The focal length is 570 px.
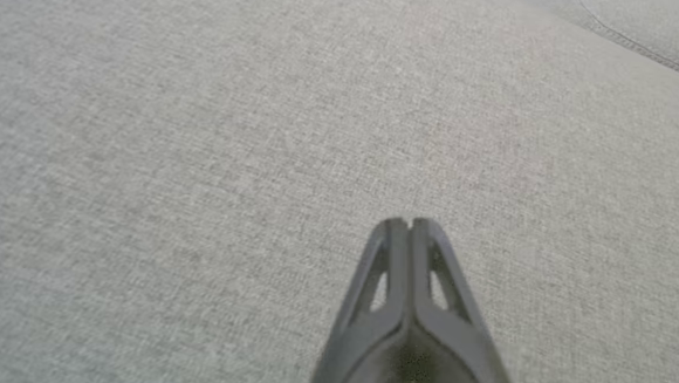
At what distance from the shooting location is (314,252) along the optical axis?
0.17 meters

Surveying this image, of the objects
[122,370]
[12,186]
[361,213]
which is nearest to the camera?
[122,370]

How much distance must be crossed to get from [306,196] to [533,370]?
8.7 centimetres

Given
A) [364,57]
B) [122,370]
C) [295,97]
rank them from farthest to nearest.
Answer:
[364,57], [295,97], [122,370]

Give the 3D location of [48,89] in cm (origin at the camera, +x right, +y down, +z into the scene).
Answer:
(-9.0, -3.2, 18.9)

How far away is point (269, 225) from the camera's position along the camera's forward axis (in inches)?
6.83

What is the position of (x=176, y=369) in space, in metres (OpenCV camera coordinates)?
(-0.038, 0.042, 0.140)

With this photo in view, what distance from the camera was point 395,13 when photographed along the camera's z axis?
0.29 m

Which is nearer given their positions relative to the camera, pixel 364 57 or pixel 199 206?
pixel 199 206

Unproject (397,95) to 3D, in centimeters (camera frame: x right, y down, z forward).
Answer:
(2.4, -4.0, 23.6)

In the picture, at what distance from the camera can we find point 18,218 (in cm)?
15.5

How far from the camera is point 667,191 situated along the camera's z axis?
0.24m

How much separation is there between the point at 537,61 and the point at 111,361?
0.26m

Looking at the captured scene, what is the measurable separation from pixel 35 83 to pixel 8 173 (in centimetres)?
3.9

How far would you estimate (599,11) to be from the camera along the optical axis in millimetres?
593

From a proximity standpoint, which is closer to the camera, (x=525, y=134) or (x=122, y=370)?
(x=122, y=370)

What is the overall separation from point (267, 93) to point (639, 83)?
0.24 metres

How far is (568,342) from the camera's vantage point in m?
0.17

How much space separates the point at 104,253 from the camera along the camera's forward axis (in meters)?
0.15

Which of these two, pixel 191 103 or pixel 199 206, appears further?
pixel 191 103

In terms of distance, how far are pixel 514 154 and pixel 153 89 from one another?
0.451 feet

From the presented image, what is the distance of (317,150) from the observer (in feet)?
0.66
